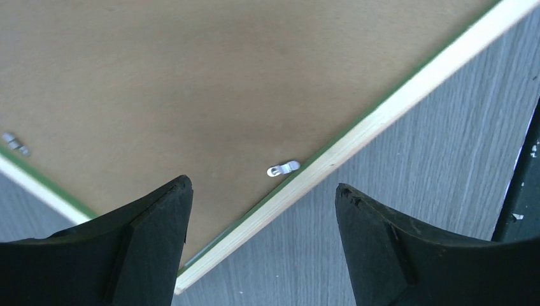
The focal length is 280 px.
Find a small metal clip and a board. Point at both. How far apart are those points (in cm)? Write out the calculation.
Small metal clip: at (282, 169), depth ≈ 20.5 cm
Board: at (209, 89), depth ≈ 19.1 cm
Offset in the image plane ≈ 7.6 cm
Depth offset = 20.5 - 19.1 = 1.4 cm
Total distance = √(offset in the image plane² + depth offset²) = √(7.6² + 1.4²) = 7.7 cm
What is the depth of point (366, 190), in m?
0.218
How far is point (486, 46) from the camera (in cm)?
17.0
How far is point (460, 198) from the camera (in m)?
0.213
